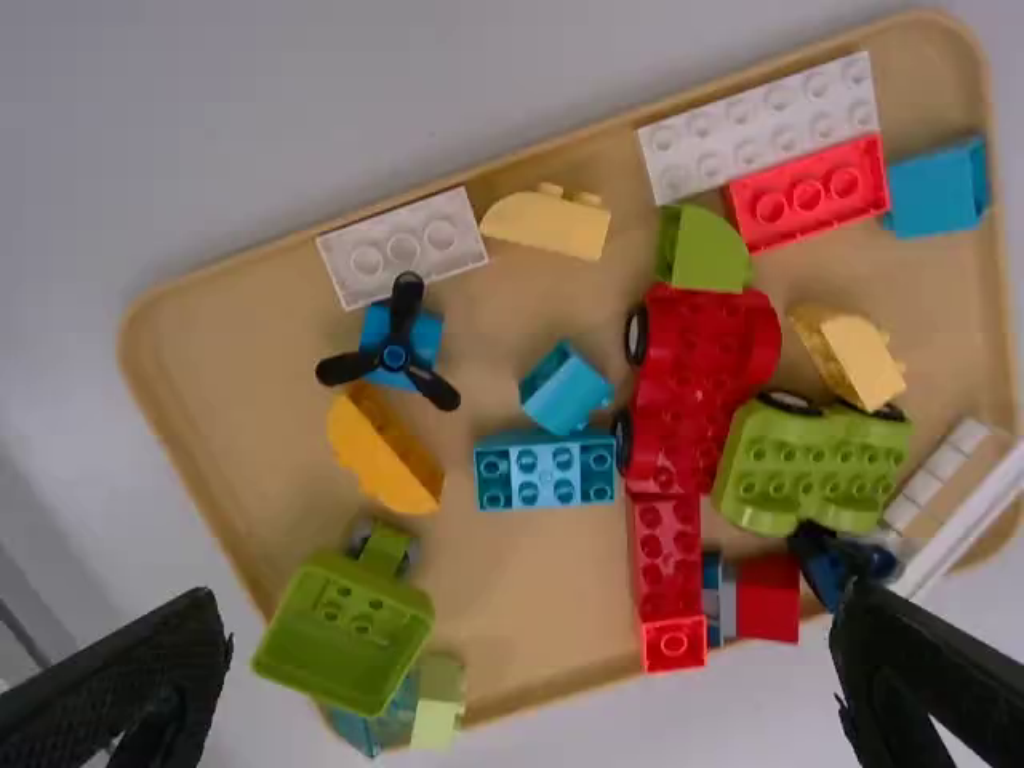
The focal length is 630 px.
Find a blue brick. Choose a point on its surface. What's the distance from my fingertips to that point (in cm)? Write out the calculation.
Where the fingertips would meet: pixel (528, 616), depth ~ 9.5 cm
Blue brick: pixel (544, 471), depth ~ 28.3 cm
Forward = object depth - fingertip depth = 28.3 - 9.5 = 18.8 cm
Right of the fingertips ~ 0.8 cm
Down from the fingertips ~ 0.2 cm
Distance = sqrt(forward**2 + right**2 + down**2) = sqrt(18.8**2 + 0.8**2 + 0.2**2) = 18.8 cm
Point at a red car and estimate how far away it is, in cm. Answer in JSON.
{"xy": [696, 386], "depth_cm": 26.9}
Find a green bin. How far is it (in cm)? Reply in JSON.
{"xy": [344, 629], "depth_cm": 30.1}
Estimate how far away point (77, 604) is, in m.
0.318
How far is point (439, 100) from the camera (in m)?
0.254
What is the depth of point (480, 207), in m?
0.264
